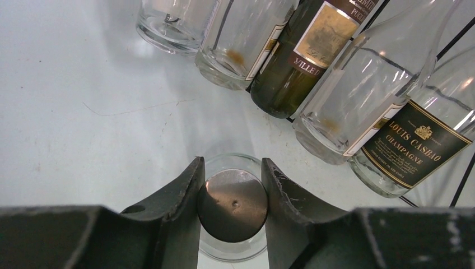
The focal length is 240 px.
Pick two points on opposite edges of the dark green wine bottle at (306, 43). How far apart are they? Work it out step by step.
Actual span: about 7.0 cm
Opposite edges: (285, 28), (331, 63)
Apparent span = sqrt((331 - 285)^2 + (63 - 28)^2) = 58 px
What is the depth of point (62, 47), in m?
0.38
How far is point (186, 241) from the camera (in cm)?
8.0
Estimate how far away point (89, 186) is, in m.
0.32
